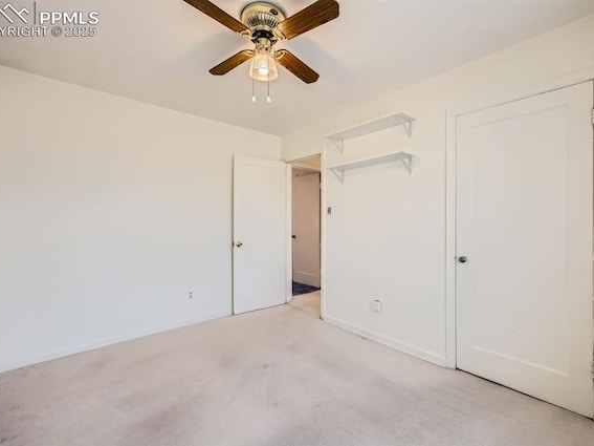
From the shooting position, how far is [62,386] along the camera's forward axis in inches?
87.2

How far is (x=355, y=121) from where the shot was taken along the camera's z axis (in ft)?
10.8

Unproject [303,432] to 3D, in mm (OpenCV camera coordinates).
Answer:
(40, 1230, 1705)

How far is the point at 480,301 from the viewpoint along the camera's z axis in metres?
2.29

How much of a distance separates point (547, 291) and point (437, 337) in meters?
0.92

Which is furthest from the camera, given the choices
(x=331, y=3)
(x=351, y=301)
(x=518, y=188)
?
(x=351, y=301)

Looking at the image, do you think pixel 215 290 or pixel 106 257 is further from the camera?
pixel 215 290

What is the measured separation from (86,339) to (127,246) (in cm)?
95

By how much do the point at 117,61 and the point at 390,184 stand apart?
8.58ft

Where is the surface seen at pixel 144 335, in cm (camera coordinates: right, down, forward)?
(-165, 121, 318)

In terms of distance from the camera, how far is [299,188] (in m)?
5.98

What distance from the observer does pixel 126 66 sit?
8.05 ft

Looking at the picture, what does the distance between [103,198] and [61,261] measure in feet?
2.24

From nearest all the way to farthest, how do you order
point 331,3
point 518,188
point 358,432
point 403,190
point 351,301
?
1. point 331,3
2. point 358,432
3. point 518,188
4. point 403,190
5. point 351,301

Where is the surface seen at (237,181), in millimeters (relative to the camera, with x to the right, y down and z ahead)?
(-786, -555, 3871)

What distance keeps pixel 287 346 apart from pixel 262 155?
264 cm

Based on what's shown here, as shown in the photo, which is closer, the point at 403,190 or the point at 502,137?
the point at 502,137

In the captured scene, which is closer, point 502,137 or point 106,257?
point 502,137

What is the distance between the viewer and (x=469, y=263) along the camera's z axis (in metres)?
2.35

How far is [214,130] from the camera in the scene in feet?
12.4

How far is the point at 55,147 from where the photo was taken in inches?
107

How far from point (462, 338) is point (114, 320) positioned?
130 inches

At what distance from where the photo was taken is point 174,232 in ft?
11.3
